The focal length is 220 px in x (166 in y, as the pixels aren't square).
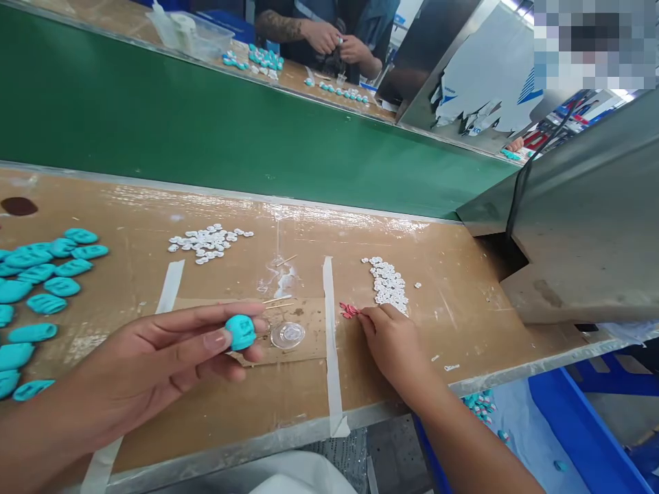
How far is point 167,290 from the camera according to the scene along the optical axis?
269 millimetres

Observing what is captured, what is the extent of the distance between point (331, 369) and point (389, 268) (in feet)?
0.715

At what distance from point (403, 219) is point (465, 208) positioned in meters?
0.218

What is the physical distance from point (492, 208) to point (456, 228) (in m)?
0.095

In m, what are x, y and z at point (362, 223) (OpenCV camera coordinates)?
(0.068, -0.064, 0.442)

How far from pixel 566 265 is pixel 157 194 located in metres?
0.711

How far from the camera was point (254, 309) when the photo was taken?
0.155 meters

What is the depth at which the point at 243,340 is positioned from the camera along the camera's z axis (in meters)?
0.141

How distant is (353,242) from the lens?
0.402m

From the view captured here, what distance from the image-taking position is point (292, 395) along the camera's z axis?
24.0cm

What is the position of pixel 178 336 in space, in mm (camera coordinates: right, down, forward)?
(-102, 81, 151)

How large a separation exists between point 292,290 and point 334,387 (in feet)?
0.534

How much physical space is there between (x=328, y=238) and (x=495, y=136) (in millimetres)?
1176

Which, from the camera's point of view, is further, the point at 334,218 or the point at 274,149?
the point at 274,149

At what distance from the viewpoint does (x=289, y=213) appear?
15.74 inches

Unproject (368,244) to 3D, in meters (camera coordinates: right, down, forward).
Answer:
(0.075, -0.007, 0.412)

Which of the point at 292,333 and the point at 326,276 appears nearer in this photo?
the point at 292,333

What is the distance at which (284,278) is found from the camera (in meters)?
0.319

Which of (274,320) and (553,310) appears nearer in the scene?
(274,320)

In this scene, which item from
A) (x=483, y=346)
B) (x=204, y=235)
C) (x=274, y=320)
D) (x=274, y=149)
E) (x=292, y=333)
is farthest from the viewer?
(x=274, y=149)

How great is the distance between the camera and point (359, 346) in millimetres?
288

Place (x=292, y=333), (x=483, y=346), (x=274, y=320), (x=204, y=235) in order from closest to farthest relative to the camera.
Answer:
1. (x=292, y=333)
2. (x=274, y=320)
3. (x=204, y=235)
4. (x=483, y=346)

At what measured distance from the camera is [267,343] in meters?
0.260
